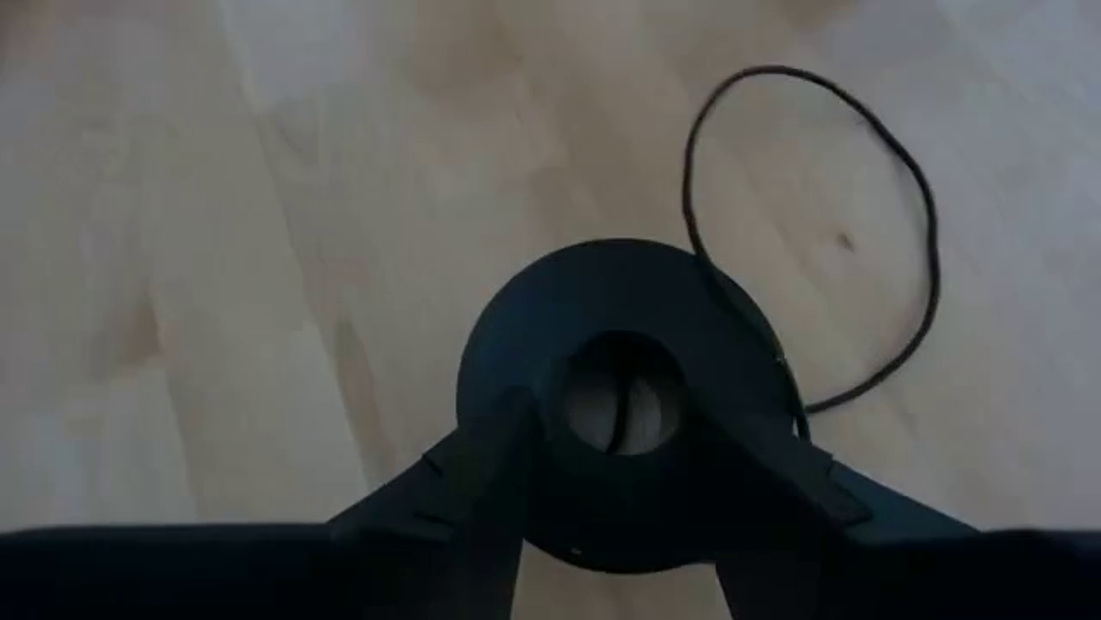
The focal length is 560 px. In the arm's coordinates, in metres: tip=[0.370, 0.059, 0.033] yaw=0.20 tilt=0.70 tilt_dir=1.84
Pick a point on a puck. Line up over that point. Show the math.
Puck: at (620, 388)
Spot straight below the gripper: (605, 429)
Gap right in the image ≈ 0.004 m
Gap up in the image ≈ 0.009 m
Image right, in the arm's axes = (cos(yaw), sin(yaw)) = (cos(0.20), sin(0.20)) = (0.980, 0.199)
Image up, in the arm's axes = (-sin(yaw), cos(yaw)) = (-0.199, 0.980)
Move = gap right × image right + gap up × image up = 0.004 × (0.980, 0.199) + 0.009 × (-0.199, 0.980) = (0.002, 0.010) m
New position = tip + move = (0.370, 0.059) + (0.002, 0.010) = (0.372, 0.069) m
Length of the move = √(0.002² + 0.010²) = 0.010 m
Already lined up (within 0.02 m)? 0.010 < 0.02, so yes
